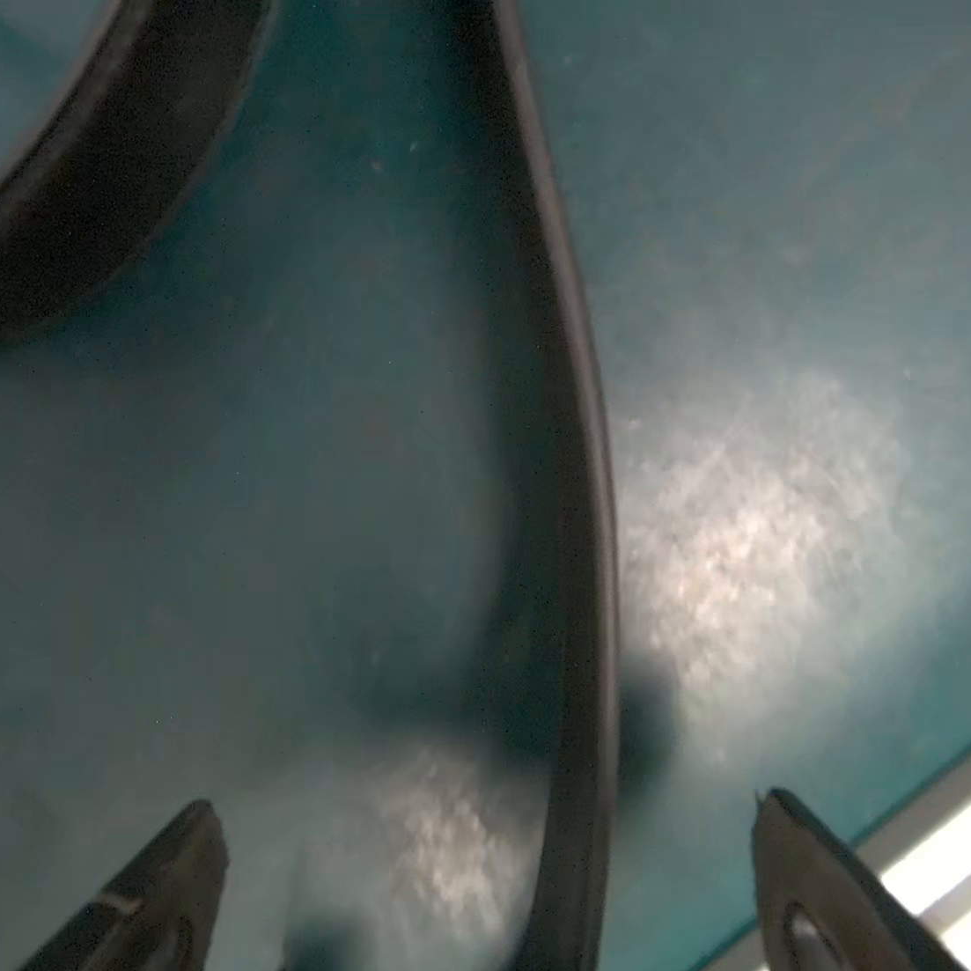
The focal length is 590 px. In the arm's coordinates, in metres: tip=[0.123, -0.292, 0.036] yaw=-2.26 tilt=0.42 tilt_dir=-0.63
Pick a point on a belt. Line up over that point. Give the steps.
Belt: pixel (581, 548)
Spot straight below the gripper: (471, 769)
Gap right in the image ≈ 0.021 m
Gap up in the image ≈ 0.044 m
Image right, in the arm's axes = (cos(yaw), sin(yaw)) = (cos(-2.26), sin(-2.26)) = (-0.636, -0.772)
Image up, in the arm's axes = (-sin(yaw), cos(yaw)) = (0.772, -0.636)
Move = gap right * image right + gap up * image up = 0.021 * (-0.636, -0.772) + 0.044 * (0.772, -0.636) = (0.021, -0.044) m
Goal = tip + move = (0.123, -0.292) + (0.021, -0.044) = (0.144, -0.336) m
Distance to move = sqrt(0.021^2 + (-0.044)^2) = 0.049 m
Lined up already (within 0.02 m)? 0.049 >= 0.02, so no
